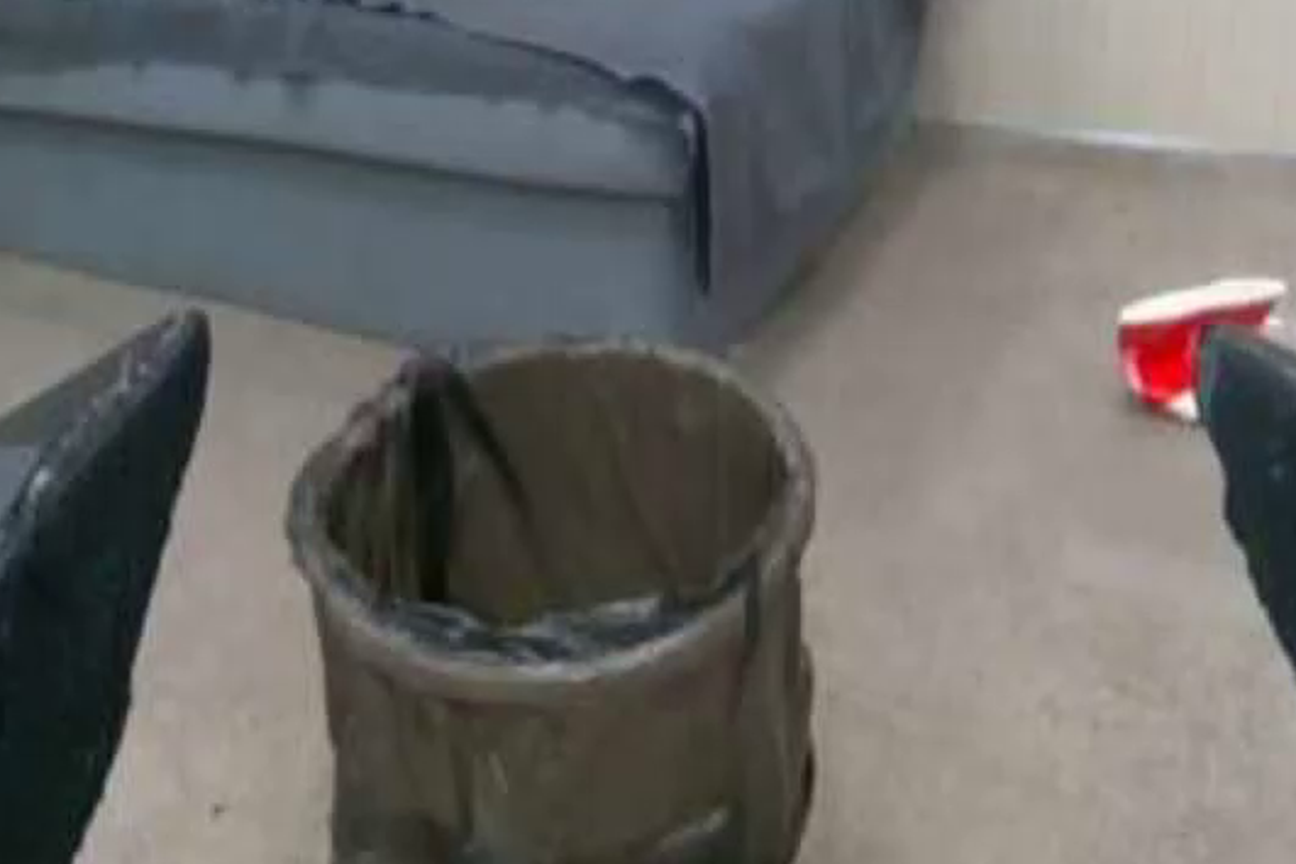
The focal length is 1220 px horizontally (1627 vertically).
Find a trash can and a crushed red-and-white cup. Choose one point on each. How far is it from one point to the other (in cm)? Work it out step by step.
Trash can: at (545, 543), depth ≈ 71.9 cm
Crushed red-and-white cup: at (1165, 328), depth ≈ 107.0 cm
Offset in the image plane ≈ 54.8 cm
Depth offset = 107.0 − 71.9 = 35.1 cm
Distance = √(offset in the image plane² + depth offset²) = √(54.8² + 35.1²) = 65.1 cm
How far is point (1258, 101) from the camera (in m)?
1.547
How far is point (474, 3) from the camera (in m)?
1.227
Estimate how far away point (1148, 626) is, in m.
0.889
